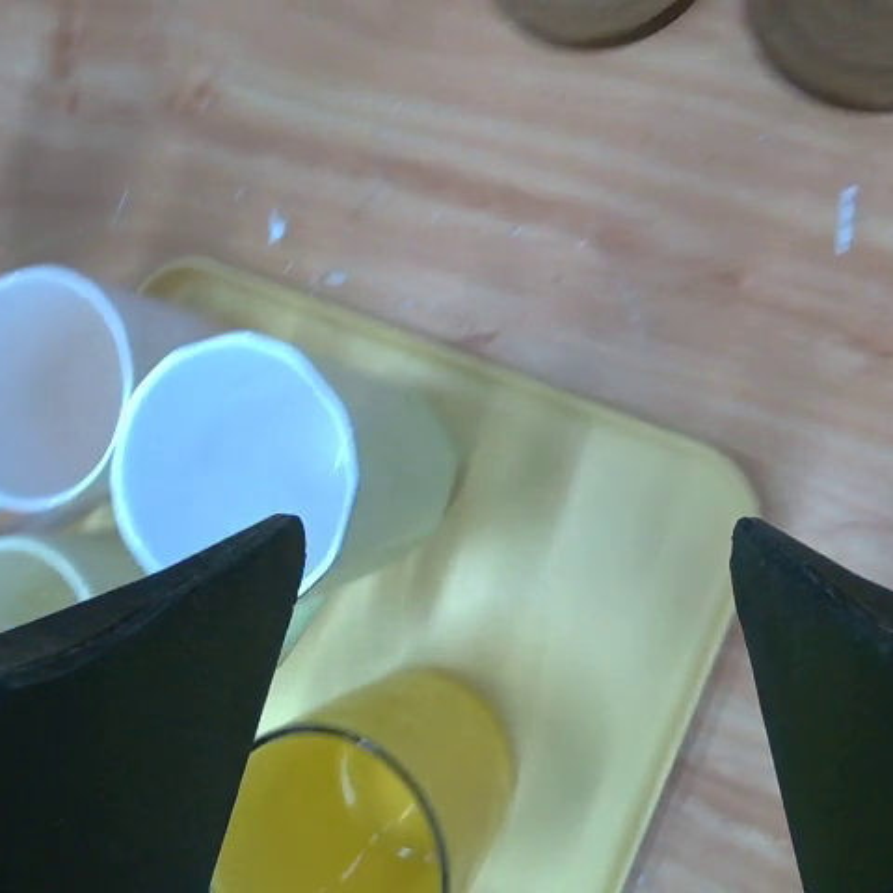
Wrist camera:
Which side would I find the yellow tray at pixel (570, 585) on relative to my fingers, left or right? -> Right for the yellow tray.
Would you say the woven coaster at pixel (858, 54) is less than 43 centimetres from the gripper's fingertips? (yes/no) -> Yes.
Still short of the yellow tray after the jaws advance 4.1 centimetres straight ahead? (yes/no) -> Yes.
